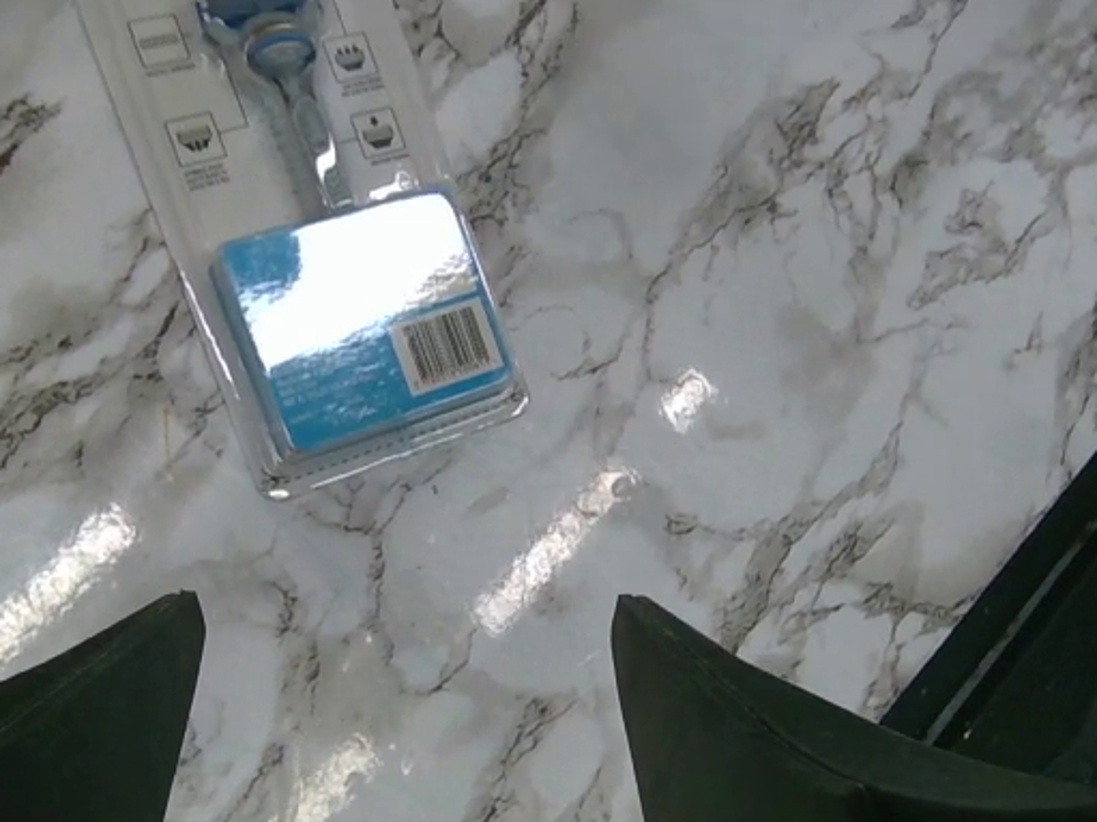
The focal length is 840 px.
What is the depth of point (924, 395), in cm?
35.9
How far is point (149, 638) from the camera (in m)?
0.124
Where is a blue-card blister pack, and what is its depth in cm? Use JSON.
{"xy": [271, 104], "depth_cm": 28.9}
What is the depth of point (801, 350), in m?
0.343
